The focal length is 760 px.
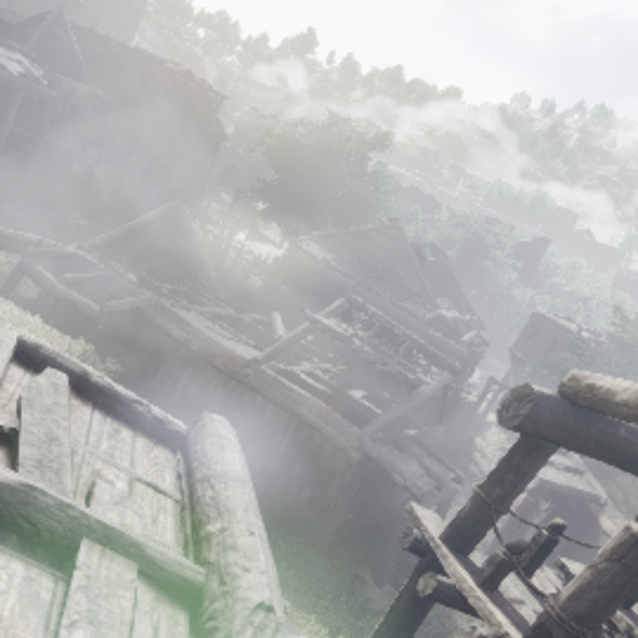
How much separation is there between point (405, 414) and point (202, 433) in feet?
64.0

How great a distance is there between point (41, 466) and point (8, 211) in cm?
3486

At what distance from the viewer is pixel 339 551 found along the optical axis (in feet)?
78.8

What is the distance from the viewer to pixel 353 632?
1999cm

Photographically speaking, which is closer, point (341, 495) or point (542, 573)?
point (542, 573)

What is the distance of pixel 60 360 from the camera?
6397 millimetres

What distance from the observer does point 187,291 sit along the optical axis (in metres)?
32.0

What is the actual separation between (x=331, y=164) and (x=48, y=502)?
51642 mm

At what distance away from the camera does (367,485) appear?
991 inches

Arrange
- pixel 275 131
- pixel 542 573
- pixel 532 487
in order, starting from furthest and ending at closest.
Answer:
pixel 275 131 → pixel 532 487 → pixel 542 573

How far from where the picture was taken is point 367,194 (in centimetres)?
5737

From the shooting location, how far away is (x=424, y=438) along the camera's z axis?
2902 centimetres

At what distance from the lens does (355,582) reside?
22.2 metres

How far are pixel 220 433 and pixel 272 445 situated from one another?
18127mm

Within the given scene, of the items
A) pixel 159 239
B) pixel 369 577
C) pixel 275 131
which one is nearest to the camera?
pixel 369 577

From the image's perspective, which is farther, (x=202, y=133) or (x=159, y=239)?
(x=202, y=133)

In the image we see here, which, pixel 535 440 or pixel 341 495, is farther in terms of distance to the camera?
pixel 341 495

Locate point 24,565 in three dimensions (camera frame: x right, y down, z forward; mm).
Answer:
(-1671, 1397, 4084)

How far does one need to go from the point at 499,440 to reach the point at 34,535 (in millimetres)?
45132

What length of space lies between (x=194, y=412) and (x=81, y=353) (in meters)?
7.11

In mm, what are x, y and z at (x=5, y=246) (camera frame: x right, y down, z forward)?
(-12362, -2819, 28506)

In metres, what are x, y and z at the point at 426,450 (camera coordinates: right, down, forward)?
(3.59, 4.59, 26.86)

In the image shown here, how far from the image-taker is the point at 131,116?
153ft
